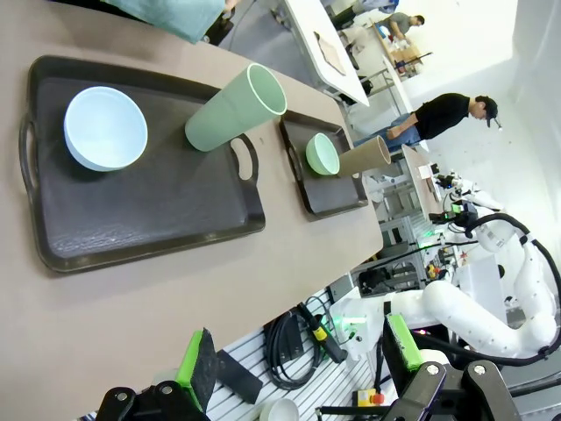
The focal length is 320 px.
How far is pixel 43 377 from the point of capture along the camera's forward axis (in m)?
0.247

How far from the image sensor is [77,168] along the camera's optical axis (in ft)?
1.169

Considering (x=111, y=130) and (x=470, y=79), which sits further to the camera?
(x=470, y=79)

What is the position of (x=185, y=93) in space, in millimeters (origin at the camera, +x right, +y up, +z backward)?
(-177, 243, -574)

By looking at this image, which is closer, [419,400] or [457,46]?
[419,400]

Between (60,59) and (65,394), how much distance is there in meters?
0.433

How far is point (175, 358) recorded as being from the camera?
0.419 metres

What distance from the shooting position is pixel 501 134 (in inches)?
138.14

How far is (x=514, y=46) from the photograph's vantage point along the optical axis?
9.907 ft

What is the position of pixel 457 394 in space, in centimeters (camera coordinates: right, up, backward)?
(6.0, -5.8, -8.1)

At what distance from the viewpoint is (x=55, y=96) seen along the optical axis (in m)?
0.339

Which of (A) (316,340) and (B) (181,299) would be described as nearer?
(B) (181,299)

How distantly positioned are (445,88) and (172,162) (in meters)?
4.380

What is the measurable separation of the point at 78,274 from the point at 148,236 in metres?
0.127

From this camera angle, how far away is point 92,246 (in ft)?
1.143

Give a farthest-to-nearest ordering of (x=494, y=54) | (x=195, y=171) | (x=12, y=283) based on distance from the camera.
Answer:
(x=494, y=54) > (x=195, y=171) > (x=12, y=283)

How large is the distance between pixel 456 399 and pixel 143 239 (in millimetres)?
423

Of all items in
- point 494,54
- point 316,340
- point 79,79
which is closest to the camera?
point 79,79

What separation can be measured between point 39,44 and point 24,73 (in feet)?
0.209

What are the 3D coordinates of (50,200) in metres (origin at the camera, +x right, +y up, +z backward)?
(-0.269, 0.020, -0.313)

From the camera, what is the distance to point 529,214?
3.466 m

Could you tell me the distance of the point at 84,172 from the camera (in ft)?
1.200

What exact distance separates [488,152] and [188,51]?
4372 millimetres
